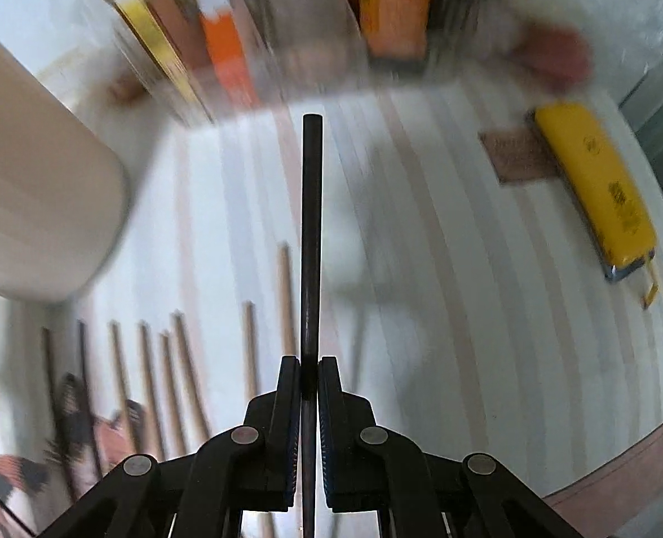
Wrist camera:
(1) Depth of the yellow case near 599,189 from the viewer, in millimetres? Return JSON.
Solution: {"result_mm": 194}
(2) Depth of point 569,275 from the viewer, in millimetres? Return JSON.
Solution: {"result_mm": 197}
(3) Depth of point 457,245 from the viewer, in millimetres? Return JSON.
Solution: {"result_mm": 210}
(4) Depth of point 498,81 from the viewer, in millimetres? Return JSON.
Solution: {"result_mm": 250}
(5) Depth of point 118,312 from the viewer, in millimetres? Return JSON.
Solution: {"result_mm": 207}
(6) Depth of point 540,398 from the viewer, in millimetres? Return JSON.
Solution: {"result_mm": 175}
